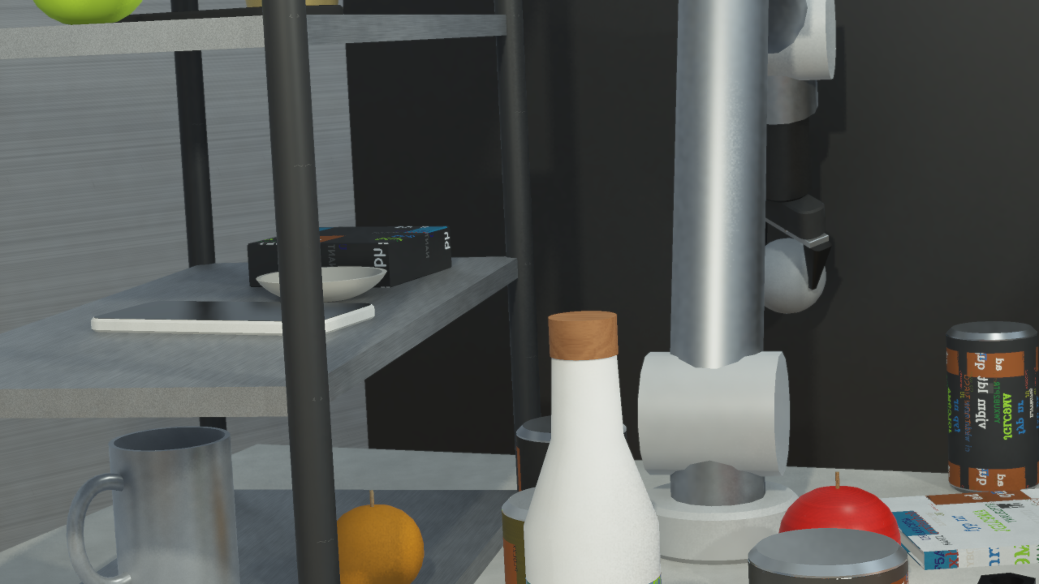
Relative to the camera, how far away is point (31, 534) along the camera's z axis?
347.2 cm

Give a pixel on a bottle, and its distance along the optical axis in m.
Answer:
[588,470], 0.840 m

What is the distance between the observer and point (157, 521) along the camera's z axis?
115.2cm

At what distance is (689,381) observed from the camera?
129.9cm

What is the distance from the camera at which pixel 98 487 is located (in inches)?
45.14

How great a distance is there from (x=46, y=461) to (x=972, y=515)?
2.44 metres

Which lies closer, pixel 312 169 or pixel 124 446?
pixel 312 169

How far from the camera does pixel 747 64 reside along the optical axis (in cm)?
134.4

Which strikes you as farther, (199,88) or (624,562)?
(199,88)

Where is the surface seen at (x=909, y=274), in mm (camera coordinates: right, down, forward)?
(350, -16, 1749)

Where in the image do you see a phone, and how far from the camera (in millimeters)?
[220, 318], 1123 millimeters

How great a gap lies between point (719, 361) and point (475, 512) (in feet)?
0.73

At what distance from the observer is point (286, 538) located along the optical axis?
4.441ft

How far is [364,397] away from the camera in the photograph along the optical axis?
400.4 cm

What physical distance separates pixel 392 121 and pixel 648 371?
0.68 m

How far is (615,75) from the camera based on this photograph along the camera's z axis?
1827 millimetres

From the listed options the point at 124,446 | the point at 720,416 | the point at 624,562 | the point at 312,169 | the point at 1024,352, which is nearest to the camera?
the point at 624,562

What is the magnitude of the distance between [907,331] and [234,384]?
94.4cm

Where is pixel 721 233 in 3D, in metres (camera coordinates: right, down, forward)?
(0.136, -0.040, 1.319)
